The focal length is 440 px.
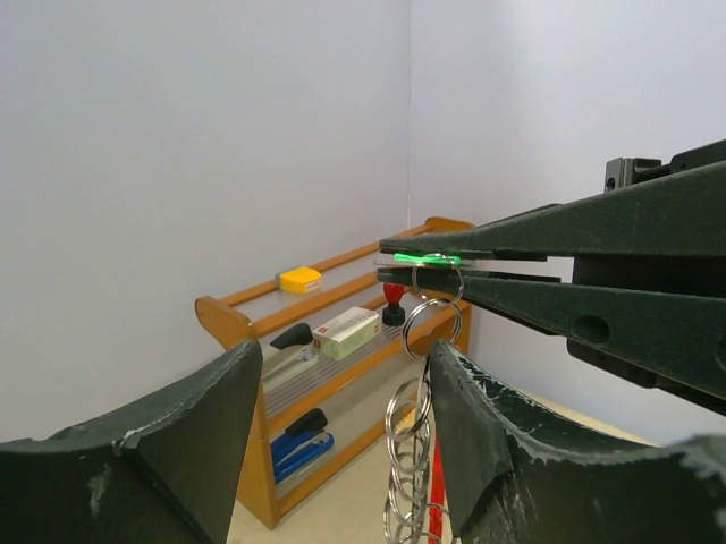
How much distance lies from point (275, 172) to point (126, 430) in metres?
0.64

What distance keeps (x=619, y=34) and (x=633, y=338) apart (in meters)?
0.69

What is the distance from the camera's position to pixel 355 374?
637mm

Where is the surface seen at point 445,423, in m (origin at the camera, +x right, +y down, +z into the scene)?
(0.021, 0.040, 0.119)

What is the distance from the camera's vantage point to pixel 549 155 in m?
0.73

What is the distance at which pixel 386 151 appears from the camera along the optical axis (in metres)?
0.86

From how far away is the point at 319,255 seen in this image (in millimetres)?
793

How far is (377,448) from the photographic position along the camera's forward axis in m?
0.71

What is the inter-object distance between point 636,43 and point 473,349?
612mm

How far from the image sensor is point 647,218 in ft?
0.35

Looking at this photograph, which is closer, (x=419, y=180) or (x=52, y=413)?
(x=52, y=413)

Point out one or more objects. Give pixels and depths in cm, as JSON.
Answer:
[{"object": "key", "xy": [428, 260], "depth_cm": 14.9}]

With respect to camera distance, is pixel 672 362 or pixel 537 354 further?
pixel 537 354

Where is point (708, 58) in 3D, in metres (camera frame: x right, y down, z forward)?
(0.443, -0.284, 0.570)

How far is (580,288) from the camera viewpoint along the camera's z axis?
12.0 cm

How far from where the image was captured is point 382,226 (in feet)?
2.98

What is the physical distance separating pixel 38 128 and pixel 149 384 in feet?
1.12

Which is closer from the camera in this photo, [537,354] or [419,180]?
[537,354]
